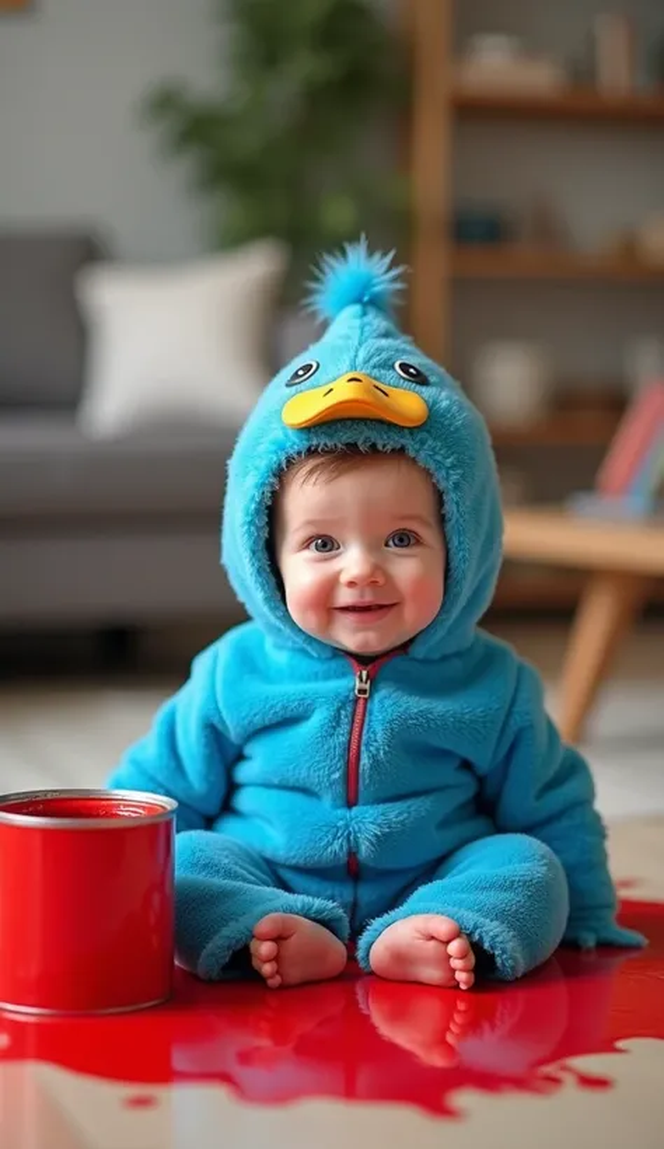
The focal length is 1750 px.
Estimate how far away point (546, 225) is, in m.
4.418
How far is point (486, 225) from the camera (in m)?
4.273
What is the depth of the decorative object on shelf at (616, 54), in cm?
433.6
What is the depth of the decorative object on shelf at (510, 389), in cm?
425.4
